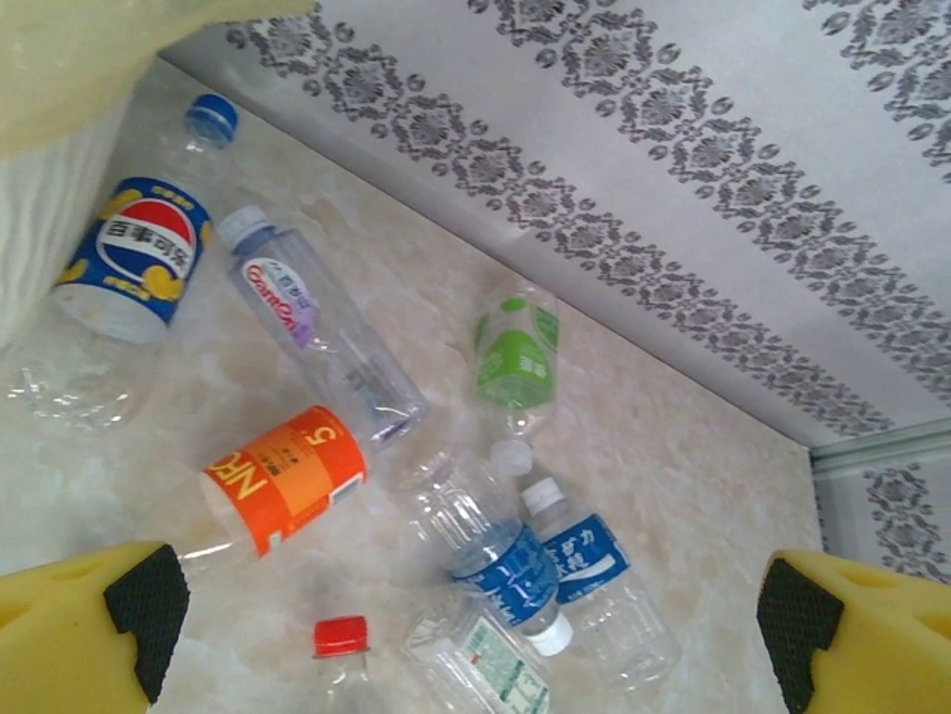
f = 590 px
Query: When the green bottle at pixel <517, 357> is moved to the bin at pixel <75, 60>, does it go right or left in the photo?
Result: Left
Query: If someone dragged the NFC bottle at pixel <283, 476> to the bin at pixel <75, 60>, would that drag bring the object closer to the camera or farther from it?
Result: Closer
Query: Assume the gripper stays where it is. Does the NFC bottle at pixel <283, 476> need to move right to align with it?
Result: Yes
